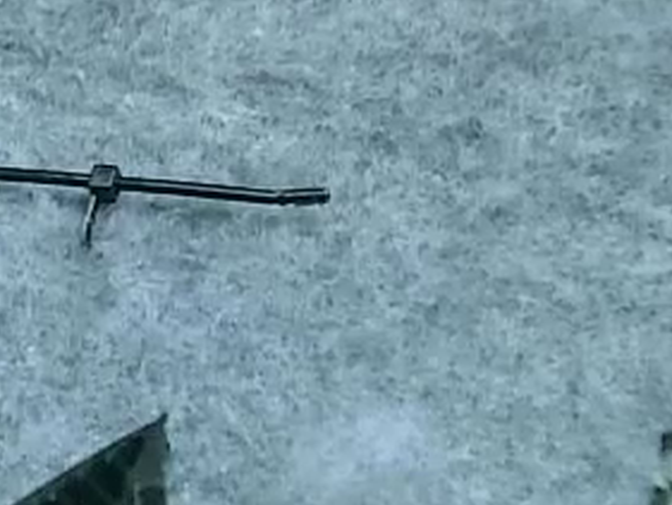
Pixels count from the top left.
Camera distance of the point at (639,240) in metres? Just the number.
=> 0.164
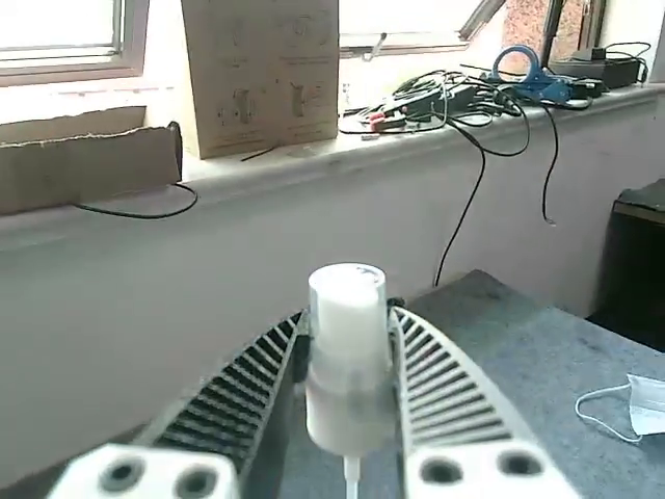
Camera distance of the windowsill at (301,167) in metres? Just the number.
=> 0.507
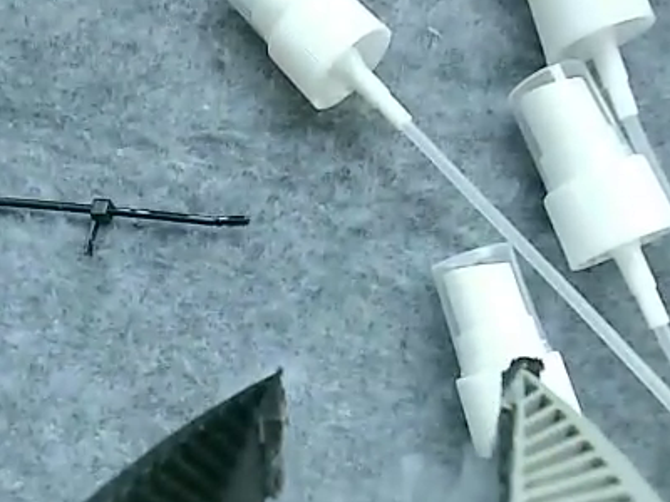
Camera distance of the point at (158,129) in metres? Just the number.
=> 0.179
